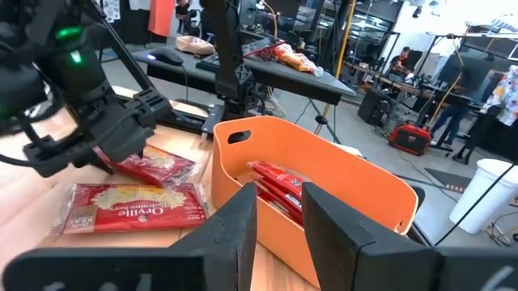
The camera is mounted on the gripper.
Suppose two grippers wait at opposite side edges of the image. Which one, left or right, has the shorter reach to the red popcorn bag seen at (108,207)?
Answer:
left
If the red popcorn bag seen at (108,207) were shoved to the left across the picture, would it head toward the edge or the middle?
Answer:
the edge
